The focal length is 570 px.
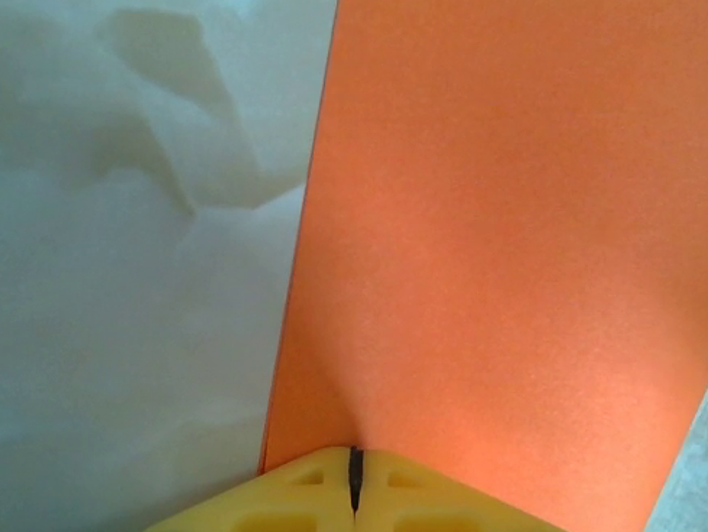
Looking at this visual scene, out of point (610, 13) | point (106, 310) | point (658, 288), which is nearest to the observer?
point (106, 310)

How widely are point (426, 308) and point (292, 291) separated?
22 millimetres

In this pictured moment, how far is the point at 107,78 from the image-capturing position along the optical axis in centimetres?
5.4

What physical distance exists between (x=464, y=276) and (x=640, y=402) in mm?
60

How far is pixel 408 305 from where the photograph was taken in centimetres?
8.5

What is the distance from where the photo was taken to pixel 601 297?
0.340 feet

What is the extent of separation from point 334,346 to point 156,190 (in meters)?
0.034

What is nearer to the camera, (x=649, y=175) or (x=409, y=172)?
(x=409, y=172)

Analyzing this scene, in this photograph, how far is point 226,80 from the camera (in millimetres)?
61

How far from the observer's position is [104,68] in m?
0.053

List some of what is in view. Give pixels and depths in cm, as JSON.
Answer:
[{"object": "strip", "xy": [533, 210], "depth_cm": 9.0}]

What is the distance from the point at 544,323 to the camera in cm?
9.9

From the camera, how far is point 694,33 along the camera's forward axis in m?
0.094

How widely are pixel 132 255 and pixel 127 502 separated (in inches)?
1.26

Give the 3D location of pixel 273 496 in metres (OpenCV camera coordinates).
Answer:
(-0.011, 0.030, 0.074)

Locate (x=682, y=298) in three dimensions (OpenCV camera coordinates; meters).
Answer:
(0.066, 0.007, 0.113)

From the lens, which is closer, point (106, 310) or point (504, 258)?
point (106, 310)

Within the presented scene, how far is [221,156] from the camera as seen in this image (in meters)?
0.064
